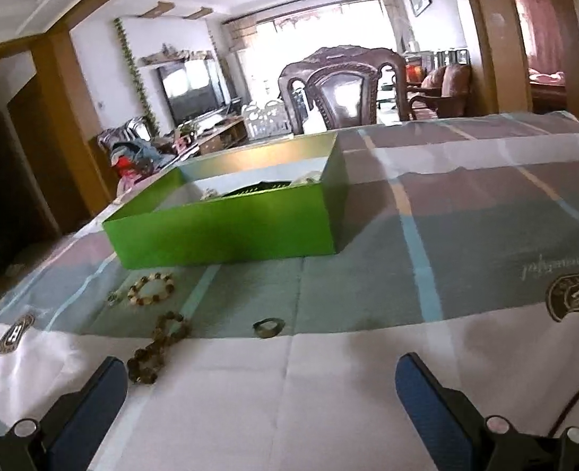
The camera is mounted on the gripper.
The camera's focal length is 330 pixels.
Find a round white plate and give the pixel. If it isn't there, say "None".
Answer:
None
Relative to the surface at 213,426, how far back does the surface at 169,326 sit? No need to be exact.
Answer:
96 mm
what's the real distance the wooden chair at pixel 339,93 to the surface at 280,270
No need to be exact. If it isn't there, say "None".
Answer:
910 mm
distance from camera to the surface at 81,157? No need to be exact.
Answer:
2858 mm
